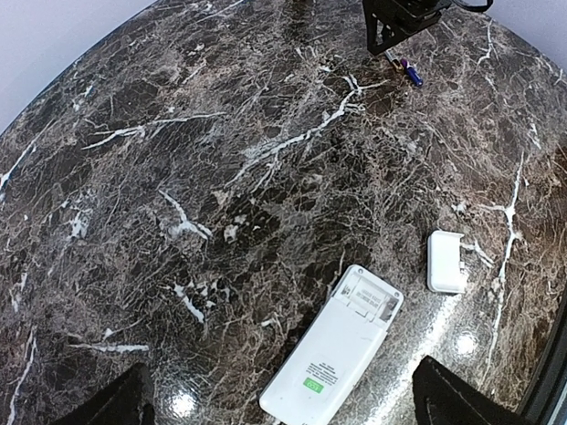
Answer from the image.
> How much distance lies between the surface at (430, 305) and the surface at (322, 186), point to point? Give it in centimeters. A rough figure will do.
15 cm
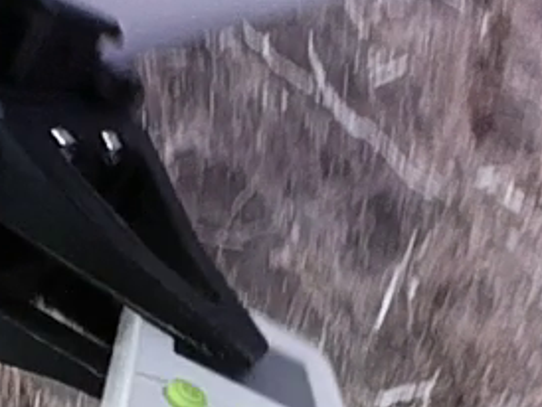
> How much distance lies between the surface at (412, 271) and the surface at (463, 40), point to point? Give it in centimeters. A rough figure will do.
29 cm
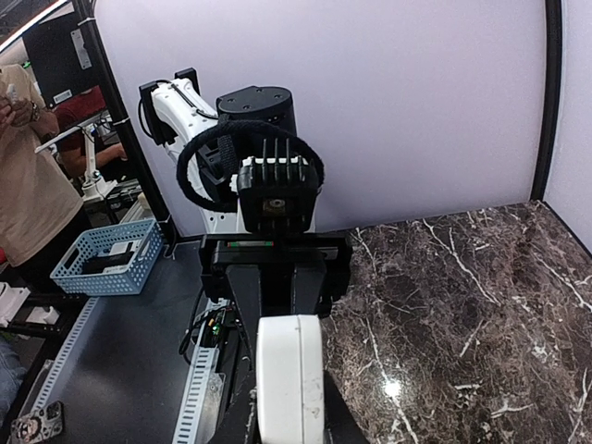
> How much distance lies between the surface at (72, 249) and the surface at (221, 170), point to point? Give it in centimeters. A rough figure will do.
76 cm
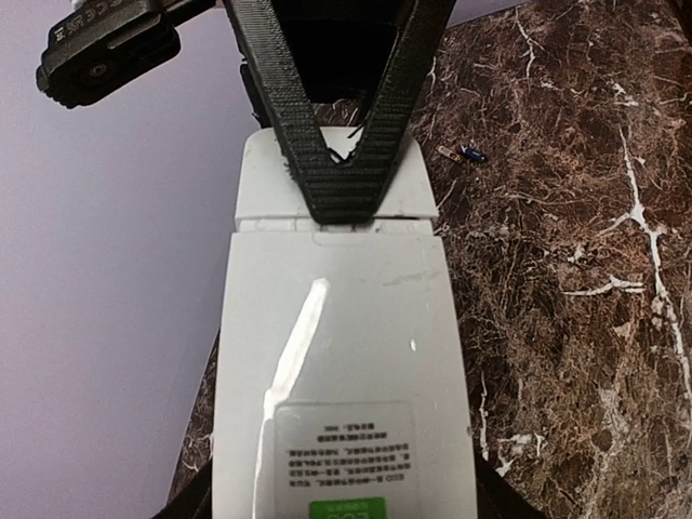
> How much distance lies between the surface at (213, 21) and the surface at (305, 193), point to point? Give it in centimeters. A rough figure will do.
77 cm
